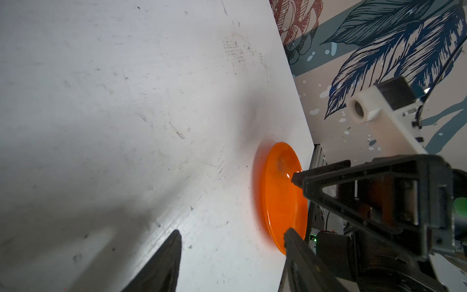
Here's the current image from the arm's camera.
forward gap from the fingertips along the tool axis to the orange plate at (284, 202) ... 13.1 cm
left/right shift for the orange plate ... 8.3 cm to the right
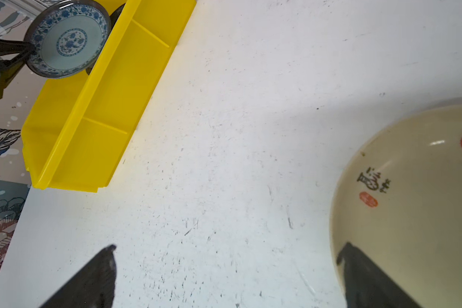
forward gap from the fingertips along the tool axis to the yellow plastic bin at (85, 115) ... 25.4 cm
left/right shift for the yellow plastic bin ... 20.5 cm to the left
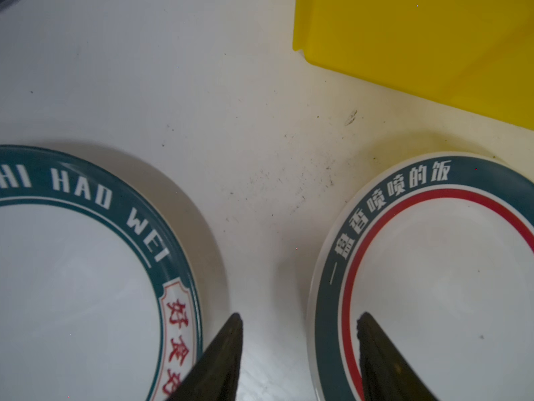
forward gap from the fingertips along the tool axis to the lettered plate at (90, 311) ... 1.7 cm
left/right shift for the yellow plastic bin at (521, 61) ... 11.2 cm to the right
